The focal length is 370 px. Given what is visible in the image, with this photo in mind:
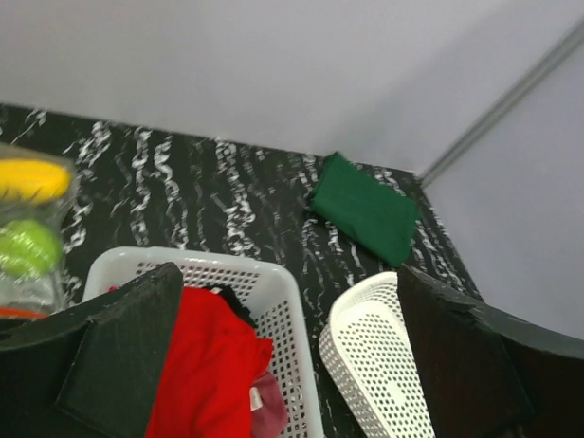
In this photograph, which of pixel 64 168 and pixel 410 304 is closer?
pixel 410 304

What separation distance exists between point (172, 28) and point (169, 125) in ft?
0.660

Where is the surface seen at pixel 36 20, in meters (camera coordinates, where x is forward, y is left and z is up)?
(0.525, 0.362, 0.282)

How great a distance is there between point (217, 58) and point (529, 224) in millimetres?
774

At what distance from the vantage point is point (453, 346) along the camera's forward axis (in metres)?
0.095

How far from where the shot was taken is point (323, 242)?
2.476 ft

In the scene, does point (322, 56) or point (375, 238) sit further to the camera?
point (375, 238)

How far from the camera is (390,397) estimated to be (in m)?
0.605

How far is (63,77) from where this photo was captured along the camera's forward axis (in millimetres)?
603

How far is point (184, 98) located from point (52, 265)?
38.3cm

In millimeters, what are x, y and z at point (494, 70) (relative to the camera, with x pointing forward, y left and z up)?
(834, -463, 339)

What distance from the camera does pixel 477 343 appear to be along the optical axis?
0.273ft

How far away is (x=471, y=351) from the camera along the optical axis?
86 mm

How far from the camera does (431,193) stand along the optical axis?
1.083 metres

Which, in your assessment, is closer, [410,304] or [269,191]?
[410,304]

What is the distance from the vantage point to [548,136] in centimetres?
83.0

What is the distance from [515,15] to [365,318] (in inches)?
26.07
